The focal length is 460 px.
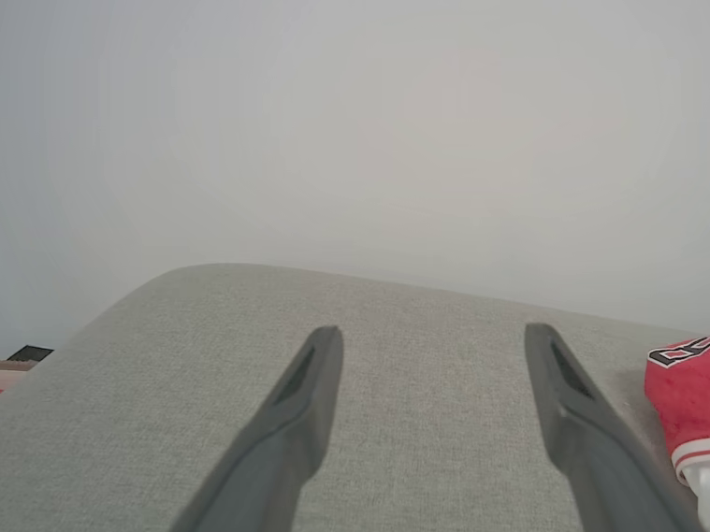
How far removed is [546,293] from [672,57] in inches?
14.42

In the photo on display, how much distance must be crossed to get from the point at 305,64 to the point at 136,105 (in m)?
0.229

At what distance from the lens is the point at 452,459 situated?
0.921ft

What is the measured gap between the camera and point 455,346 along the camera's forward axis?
378 mm

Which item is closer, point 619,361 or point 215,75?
point 619,361

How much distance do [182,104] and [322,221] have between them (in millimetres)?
228

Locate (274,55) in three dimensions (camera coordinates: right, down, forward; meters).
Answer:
(-0.095, -0.254, 0.572)

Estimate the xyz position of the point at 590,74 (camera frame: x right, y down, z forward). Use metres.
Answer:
(0.290, -0.240, 0.523)

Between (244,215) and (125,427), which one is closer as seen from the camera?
(125,427)

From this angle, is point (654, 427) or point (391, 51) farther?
point (391, 51)

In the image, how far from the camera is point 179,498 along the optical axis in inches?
10.60

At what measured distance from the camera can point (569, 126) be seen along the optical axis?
1.831 feet

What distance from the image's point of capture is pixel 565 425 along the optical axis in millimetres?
73

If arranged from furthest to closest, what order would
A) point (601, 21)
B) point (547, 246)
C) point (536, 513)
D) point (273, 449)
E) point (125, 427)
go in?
1. point (547, 246)
2. point (601, 21)
3. point (125, 427)
4. point (536, 513)
5. point (273, 449)

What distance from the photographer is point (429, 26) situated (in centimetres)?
52.7

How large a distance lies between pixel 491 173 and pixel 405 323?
11.80 inches

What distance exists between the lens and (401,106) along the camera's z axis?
1.901ft

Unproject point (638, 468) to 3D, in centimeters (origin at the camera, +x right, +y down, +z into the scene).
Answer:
(4.0, 2.9, 5.9)

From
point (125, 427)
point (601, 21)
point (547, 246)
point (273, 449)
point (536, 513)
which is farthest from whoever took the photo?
point (547, 246)

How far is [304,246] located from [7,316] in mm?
523

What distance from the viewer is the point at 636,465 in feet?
0.196

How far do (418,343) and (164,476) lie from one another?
196 mm

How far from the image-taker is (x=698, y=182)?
566mm
